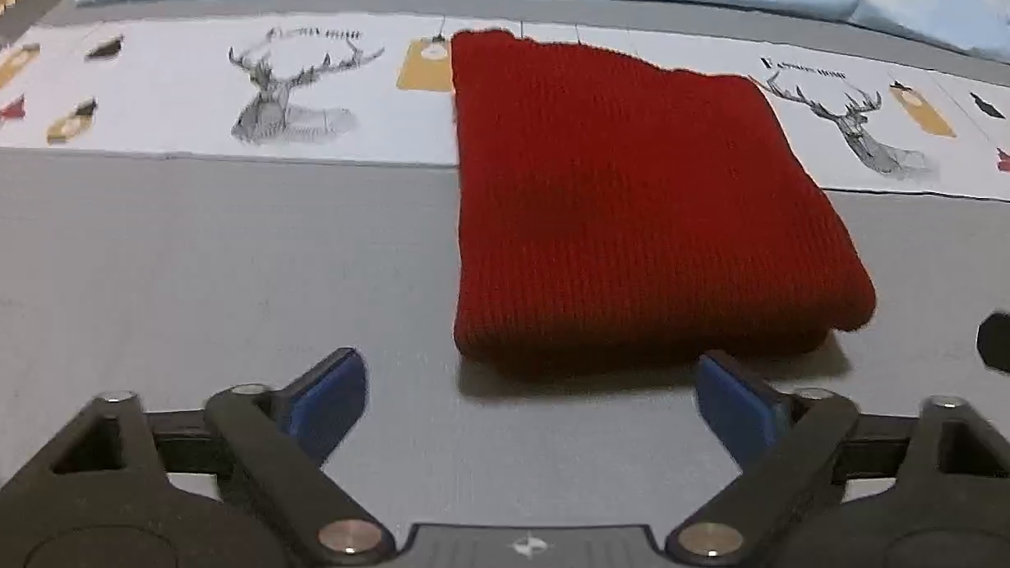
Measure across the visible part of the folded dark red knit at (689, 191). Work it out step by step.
Actual size ~ 24.7 cm
Endpoints: (459, 193), (822, 190)
Size in the image = sqrt((822 - 459)**2 + (193 - 190)**2) = 363 px
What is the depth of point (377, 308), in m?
0.388
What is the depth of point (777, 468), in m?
0.074
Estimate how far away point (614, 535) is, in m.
0.062
